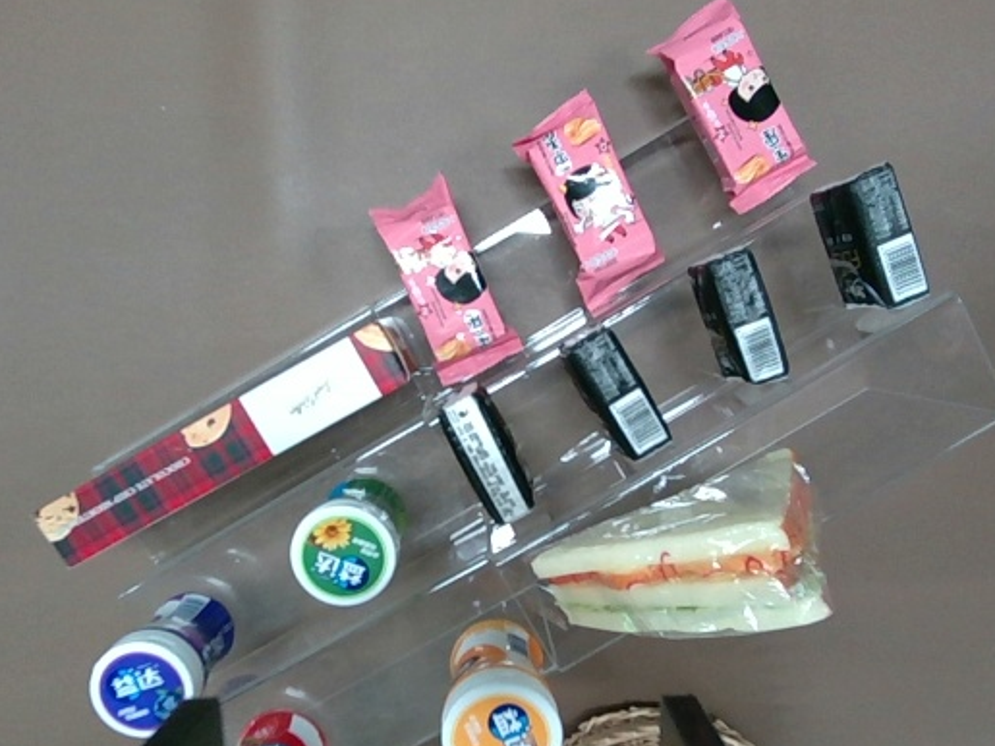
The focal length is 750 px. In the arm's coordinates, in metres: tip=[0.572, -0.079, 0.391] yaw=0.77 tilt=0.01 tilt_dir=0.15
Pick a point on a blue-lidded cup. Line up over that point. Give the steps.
Blue-lidded cup: pixel (151, 677)
Where the gripper would land: (477, 483)
Gap right in the picture ~ -0.173 m
Gap up in the picture ~ -0.095 m
Picture right, in the arm's axes = (cos(yaw), sin(yaw)) = (cos(0.77), sin(0.77)) = (0.718, 0.696)
Picture up, in the arm's axes = (-sin(yaw), cos(yaw)) = (-0.696, 0.718)
Move = gap right * picture right + gap up * picture up = -0.173 * (0.718, 0.696) + (-0.095) * (-0.696, 0.718) = (-0.058, -0.189) m
Target = tip + move = (0.572, -0.079) + (-0.058, -0.189) = (0.514, -0.268) m
Distance to move = sqrt((-0.058)**2 + (-0.189)**2) = 0.198 m
Lined up to begin with (within 0.02 m)? 0.198 >= 0.02, so no
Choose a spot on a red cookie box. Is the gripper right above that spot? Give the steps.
Red cookie box: pixel (217, 447)
Where the gripper would land: (477, 483)
Gap right in the picture ~ -0.152 m
Gap up in the picture ~ 0.019 m
Picture right, in the arm's axes = (cos(yaw), sin(yaw)) = (cos(0.77), sin(0.77)) = (0.718, 0.696)
Picture up, in the arm's axes = (-sin(yaw), cos(yaw)) = (-0.696, 0.718)
Move = gap right * picture right + gap up * picture up = -0.152 * (0.718, 0.696) + 0.019 * (-0.696, 0.718) = (-0.122, -0.092) m
Target = tip + move = (0.572, -0.079) + (-0.122, -0.092) = (0.450, -0.171) m
Distance to move = sqrt((-0.122)**2 + (-0.092)**2) = 0.153 m
Lined up (within 0.02 m)? 0.153 >= 0.02, so no
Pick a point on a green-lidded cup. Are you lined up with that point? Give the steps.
Green-lidded cup: pixel (342, 549)
Where the gripper would land: (477, 483)
Gap right in the picture ~ -0.070 m
Gap up in the picture ~ -0.029 m
Picture right, in the arm's axes = (cos(yaw), sin(yaw)) = (cos(0.77), sin(0.77)) = (0.718, 0.696)
Picture up, in the arm's axes = (-sin(yaw), cos(yaw)) = (-0.696, 0.718)
Move = gap right * picture right + gap up * picture up = -0.070 * (0.718, 0.696) + (-0.029) * (-0.696, 0.718) = (-0.030, -0.070) m
Target = tip + move = (0.572, -0.079) + (-0.030, -0.070) = (0.542, -0.149) m
Distance to move = sqrt((-0.030)**2 + (-0.070)**2) = 0.076 m
Lined up (within 0.02 m)? 0.076 >= 0.02, so no
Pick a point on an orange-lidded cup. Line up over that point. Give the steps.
Orange-lidded cup: pixel (501, 717)
Where the gripper would land: (477, 483)
Gap right in the picture ~ 0.011 m
Gap up in the picture ~ -0.092 m
Picture right, in the arm's axes = (cos(yaw), sin(yaw)) = (cos(0.77), sin(0.77)) = (0.718, 0.696)
Picture up, in the arm's axes = (-sin(yaw), cos(yaw)) = (-0.696, 0.718)
Move = gap right * picture right + gap up * picture up = 0.011 * (0.718, 0.696) + (-0.092) * (-0.696, 0.718) = (0.072, -0.058) m
Target = tip + move = (0.572, -0.079) + (0.072, -0.058) = (0.644, -0.137) m
Distance to move = sqrt(0.072**2 + (-0.058)**2) = 0.092 m
Lined up to begin with (within 0.02 m)? 0.092 >= 0.02, so no
